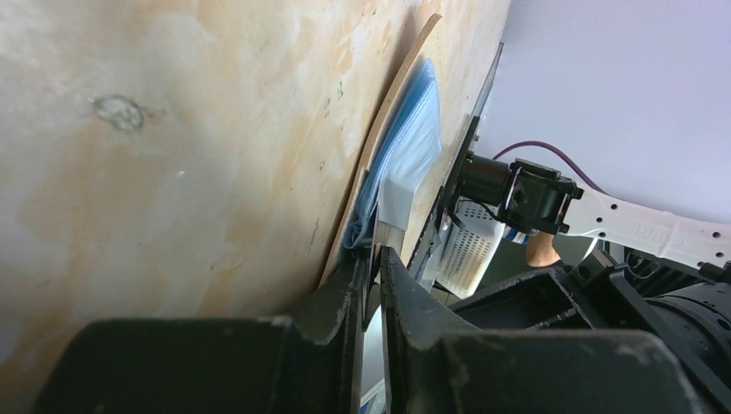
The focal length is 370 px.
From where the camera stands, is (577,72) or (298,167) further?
(577,72)

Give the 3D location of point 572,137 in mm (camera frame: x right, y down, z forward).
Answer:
(413, -143, 760)

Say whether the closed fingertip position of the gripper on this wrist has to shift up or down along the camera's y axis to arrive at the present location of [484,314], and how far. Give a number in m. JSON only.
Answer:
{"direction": "down", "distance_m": 0.029}

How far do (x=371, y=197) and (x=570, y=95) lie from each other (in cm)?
72.3

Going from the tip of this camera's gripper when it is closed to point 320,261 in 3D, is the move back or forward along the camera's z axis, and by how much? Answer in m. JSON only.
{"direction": "back", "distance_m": 0.031}

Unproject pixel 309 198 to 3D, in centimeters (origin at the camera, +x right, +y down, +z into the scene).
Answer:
(-1.6, -0.2, 9.5)

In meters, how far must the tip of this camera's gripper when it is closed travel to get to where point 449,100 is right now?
0.175

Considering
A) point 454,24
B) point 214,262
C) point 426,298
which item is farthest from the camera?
point 454,24

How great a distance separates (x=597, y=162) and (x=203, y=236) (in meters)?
0.877

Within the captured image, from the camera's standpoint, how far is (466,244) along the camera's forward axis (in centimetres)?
89.6

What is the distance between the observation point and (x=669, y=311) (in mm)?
179

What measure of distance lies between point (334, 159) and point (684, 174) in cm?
86.4

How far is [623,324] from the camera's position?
16.0cm

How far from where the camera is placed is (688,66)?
1.950ft

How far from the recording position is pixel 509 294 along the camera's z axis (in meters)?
0.174

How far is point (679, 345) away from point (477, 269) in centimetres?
80.0

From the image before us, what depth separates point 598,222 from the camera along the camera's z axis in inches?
17.56

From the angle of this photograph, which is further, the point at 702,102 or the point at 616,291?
the point at 702,102

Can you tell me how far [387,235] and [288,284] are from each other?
6.1 cm

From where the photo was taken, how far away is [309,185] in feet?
0.304

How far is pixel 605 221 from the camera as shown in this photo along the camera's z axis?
442 mm

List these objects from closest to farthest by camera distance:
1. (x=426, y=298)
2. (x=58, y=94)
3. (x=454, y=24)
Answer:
(x=58, y=94) < (x=426, y=298) < (x=454, y=24)

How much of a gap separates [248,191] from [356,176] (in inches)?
2.15

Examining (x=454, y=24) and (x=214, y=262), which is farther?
(x=454, y=24)

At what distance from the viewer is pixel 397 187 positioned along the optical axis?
0.152m

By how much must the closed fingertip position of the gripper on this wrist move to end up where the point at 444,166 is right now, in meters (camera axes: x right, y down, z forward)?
(0.078, -0.063, 0.249)

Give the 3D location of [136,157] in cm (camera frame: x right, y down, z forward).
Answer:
(-2.8, -0.6, 4.4)
